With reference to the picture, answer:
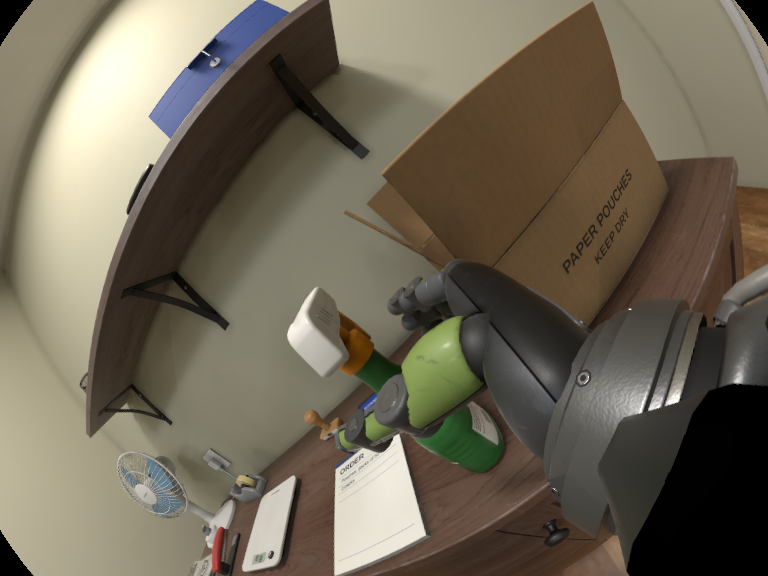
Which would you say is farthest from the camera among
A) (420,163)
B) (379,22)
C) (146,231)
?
(379,22)

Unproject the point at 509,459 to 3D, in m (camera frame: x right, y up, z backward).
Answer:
(0.116, -0.159, -0.200)

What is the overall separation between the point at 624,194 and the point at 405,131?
1.369 feet

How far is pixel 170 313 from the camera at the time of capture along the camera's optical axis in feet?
1.769

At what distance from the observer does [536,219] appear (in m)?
0.197

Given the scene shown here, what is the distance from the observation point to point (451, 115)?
12.6cm

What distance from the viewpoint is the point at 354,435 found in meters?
0.113

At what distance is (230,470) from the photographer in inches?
26.58

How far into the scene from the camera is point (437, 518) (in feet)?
0.659

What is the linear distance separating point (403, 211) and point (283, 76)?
0.306m

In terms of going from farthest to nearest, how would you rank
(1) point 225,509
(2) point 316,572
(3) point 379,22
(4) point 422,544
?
(1) point 225,509 > (3) point 379,22 > (2) point 316,572 > (4) point 422,544

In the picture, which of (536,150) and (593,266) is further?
(593,266)

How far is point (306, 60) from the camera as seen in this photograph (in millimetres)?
342

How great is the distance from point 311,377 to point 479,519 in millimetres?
499

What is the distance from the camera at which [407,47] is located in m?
0.434

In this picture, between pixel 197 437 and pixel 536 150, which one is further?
pixel 197 437

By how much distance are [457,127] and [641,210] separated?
0.257 metres

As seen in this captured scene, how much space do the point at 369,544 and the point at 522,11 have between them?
113.8 cm

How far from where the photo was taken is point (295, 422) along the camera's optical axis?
2.067ft

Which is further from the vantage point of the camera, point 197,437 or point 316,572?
point 197,437

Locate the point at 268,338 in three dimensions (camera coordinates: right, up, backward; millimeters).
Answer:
(-259, -113, -570)

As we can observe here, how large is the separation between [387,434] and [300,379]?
1.808 ft

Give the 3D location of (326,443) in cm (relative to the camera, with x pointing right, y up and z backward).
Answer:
(-12.2, -33.0, -50.8)
